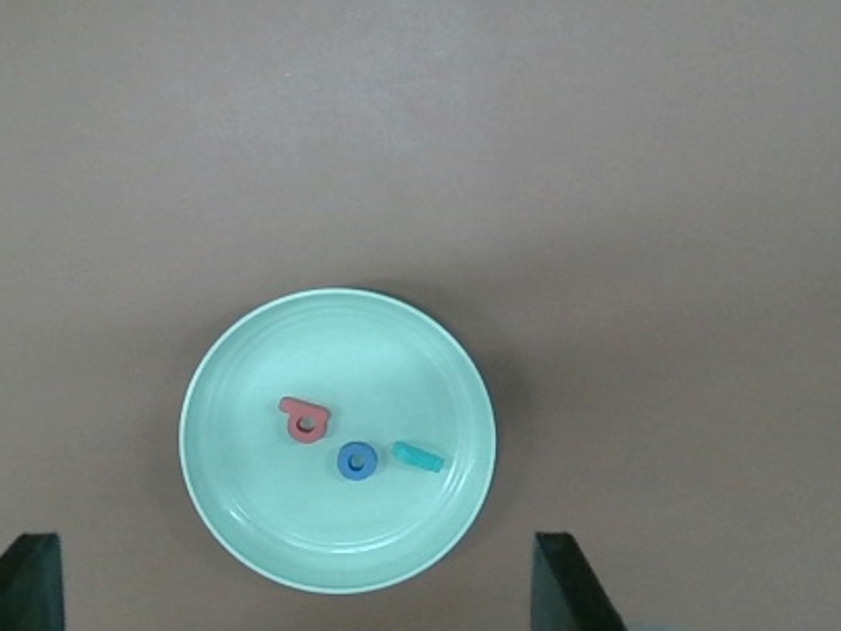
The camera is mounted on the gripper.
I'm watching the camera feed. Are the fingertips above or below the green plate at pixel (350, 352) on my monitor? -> below
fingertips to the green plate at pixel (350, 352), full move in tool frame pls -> right 10 millimetres; down 35 millimetres; forward 348 millimetres
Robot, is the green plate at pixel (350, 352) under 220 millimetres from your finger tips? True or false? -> false
